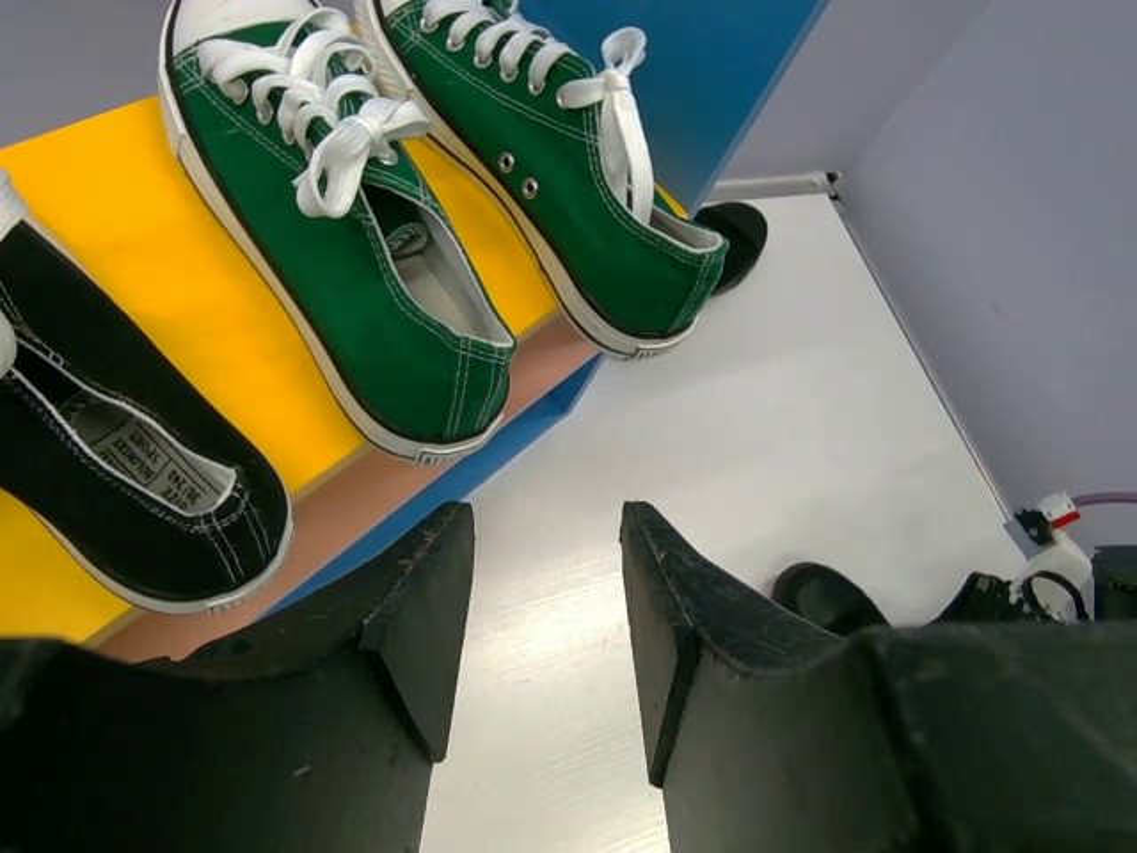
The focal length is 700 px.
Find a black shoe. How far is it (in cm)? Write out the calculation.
Position in the image: (736, 221)
Endpoints: (726, 203), (745, 275)
Apparent span = √((745 - 726)² + (275 - 203)²) = 74 px
Real span ≈ 7.8 cm
Distance = focal length × real span / apparent span = 700 × 7.8 / 74 = 73.8 cm
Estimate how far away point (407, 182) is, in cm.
25.5
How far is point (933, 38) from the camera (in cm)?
69.7
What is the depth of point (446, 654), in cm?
12.2
